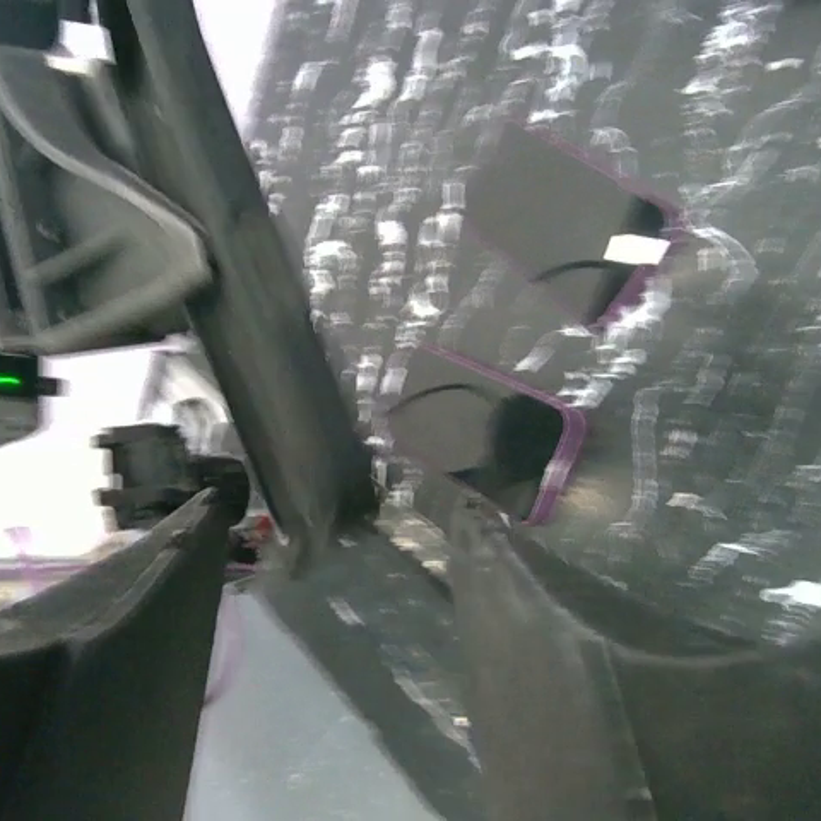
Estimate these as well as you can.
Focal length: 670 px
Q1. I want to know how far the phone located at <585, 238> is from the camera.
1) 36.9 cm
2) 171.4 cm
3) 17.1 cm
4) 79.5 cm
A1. 1

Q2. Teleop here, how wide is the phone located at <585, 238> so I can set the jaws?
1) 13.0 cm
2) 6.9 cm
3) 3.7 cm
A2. 2

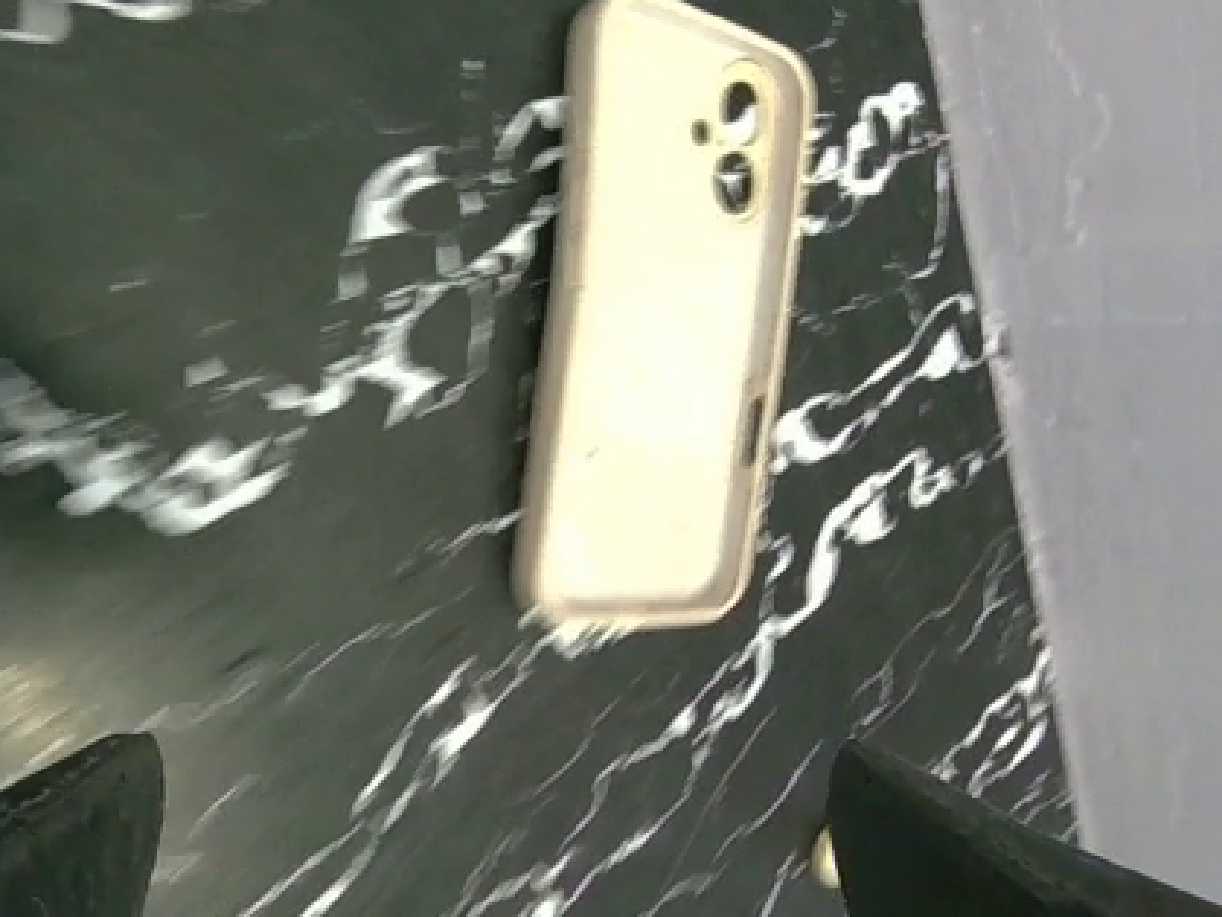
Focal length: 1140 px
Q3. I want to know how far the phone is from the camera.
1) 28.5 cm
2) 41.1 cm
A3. 1

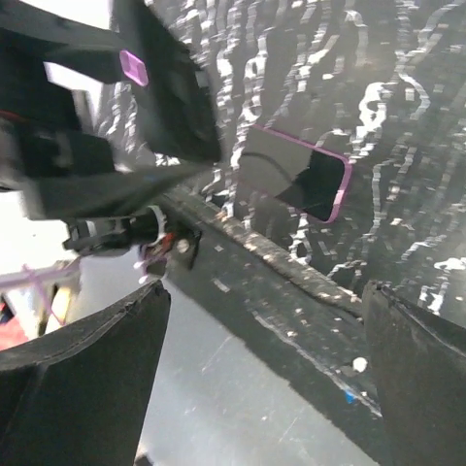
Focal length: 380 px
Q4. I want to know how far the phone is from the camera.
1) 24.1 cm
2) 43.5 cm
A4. 2

